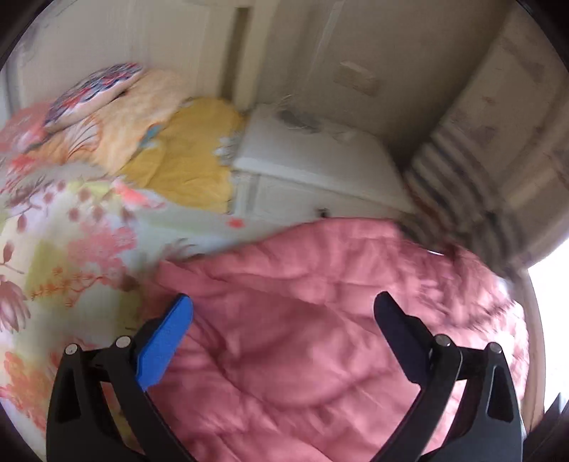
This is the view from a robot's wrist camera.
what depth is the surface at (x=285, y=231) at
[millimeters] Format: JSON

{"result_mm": 185}

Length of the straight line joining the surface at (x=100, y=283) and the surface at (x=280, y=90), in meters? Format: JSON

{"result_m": 0.76}

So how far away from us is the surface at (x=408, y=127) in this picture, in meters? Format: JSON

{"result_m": 0.71}

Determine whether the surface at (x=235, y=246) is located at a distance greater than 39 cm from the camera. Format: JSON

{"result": false}

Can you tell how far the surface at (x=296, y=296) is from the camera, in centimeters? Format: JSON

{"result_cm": 14}

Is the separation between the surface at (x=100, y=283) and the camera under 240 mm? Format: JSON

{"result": true}

